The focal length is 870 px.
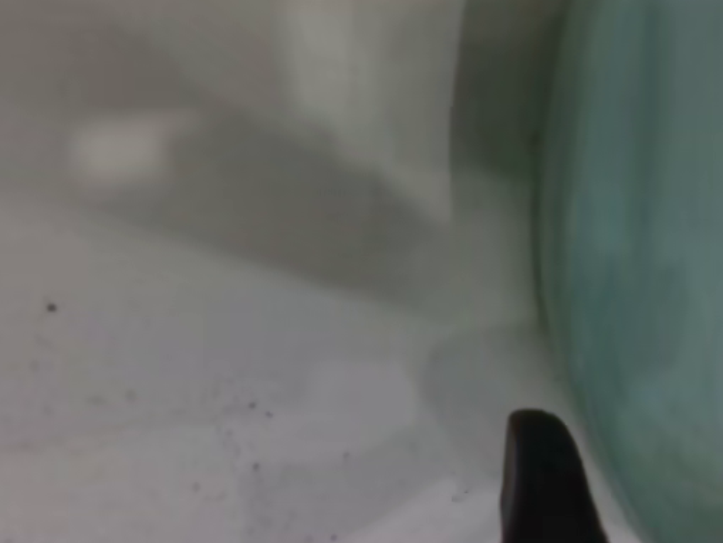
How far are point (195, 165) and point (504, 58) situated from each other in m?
0.053

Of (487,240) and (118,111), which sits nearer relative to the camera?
(118,111)

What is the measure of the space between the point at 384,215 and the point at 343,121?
17mm

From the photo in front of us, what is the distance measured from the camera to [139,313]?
132mm

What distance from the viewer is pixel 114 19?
0.394ft

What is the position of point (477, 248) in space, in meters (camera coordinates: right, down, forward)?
(0.020, -0.004, 0.151)

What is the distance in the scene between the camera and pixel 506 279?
155 mm

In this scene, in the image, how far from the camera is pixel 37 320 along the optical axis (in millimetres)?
127

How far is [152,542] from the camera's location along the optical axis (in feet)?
0.473

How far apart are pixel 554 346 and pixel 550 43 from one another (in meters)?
0.055

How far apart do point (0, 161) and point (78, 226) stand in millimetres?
13

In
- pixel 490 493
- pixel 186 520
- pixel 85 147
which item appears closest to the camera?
pixel 85 147

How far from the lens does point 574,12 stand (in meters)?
0.144

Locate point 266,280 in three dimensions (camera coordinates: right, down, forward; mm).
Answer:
(-15, 1, 138)

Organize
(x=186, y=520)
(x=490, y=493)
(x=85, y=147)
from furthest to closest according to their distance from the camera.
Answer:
(x=490, y=493) → (x=186, y=520) → (x=85, y=147)

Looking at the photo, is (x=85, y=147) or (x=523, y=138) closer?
(x=85, y=147)

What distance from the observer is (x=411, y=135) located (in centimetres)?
14.0

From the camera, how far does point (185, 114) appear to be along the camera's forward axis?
0.127 metres

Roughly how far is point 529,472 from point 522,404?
0.058m

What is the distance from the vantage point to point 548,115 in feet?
0.490

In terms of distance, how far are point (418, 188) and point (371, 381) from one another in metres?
0.034

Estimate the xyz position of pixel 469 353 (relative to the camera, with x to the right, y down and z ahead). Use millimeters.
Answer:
(19, 15, 156)

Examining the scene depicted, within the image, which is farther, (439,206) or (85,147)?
(439,206)
